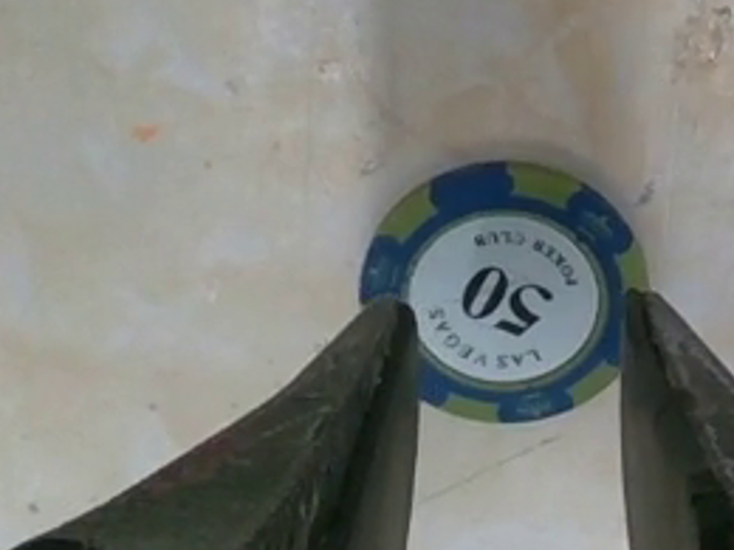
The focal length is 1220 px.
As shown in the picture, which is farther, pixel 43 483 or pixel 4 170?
pixel 43 483

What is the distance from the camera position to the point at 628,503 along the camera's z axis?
0.168 meters

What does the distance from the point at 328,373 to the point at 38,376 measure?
8.1 centimetres

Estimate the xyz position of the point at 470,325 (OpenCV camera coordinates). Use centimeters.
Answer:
(1.5, 0.7, 17.1)

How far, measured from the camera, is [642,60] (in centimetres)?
15.3

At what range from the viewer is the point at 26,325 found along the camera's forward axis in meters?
0.183

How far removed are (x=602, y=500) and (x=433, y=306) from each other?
0.141ft

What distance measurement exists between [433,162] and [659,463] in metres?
0.061

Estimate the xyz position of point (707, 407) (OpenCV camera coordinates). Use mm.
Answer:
(29, 11, 103)

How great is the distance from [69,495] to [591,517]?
0.259 ft

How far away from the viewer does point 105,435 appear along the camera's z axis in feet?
0.625

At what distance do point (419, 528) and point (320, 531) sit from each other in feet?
0.343

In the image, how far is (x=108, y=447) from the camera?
0.628 ft

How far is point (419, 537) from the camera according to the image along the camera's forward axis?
0.193 m

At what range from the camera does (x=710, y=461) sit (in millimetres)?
91

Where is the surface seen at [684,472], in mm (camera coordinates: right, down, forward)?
(25, 15, 95)

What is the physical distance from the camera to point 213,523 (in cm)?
8.4

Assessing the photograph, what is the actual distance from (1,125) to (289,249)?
0.134ft

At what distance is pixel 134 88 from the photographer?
16.4 centimetres
